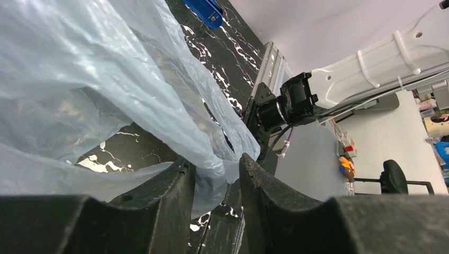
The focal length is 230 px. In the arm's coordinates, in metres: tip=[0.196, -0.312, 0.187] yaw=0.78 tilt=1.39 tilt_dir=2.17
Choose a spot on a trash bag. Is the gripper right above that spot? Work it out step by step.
Trash bag: at (70, 101)
Going straight down, the gripper lands at: (112, 190)
Offset right in the picture ≈ -0.067 m
Offset up in the picture ≈ 0.083 m
Picture right, in the arm's axes = (cos(yaw), sin(yaw)) = (cos(0.78), sin(0.78)) = (0.711, 0.703)
Picture up, in the arm's axes = (-sin(yaw), cos(yaw)) = (-0.703, 0.711)
Move = offset right · picture right + offset up · picture up = -0.067 · (0.711, 0.703) + 0.083 · (-0.703, 0.711) = (-0.106, 0.012) m
Target = tip + move = (0.196, -0.312) + (-0.106, 0.012) = (0.090, -0.300) m
Length of the move = √((-0.106)² + 0.012²) = 0.107 m
Lined up (within 0.02 m)? 0.107 ≥ 0.02, so no
